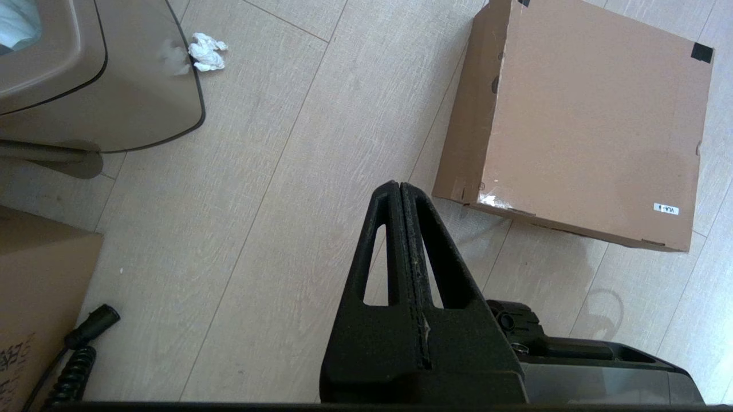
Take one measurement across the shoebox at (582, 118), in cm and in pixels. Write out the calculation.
Actual size ≈ 37.6 cm
Endpoints: (458, 89), (700, 146)
Apparent size = sqrt((700 - 458)^2 + (146 - 89)^2) = 249 px
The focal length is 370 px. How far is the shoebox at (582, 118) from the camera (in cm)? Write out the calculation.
Depth = focal length * actual size / apparent size = 370 * 37.6 / 249 = 55.9 cm
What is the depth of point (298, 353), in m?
0.646
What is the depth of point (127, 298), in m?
0.590
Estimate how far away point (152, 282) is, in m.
0.594
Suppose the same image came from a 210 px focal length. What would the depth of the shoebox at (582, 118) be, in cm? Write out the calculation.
Depth = focal length * actual size / apparent size = 210 * 37.6 / 249 = 31.7 cm
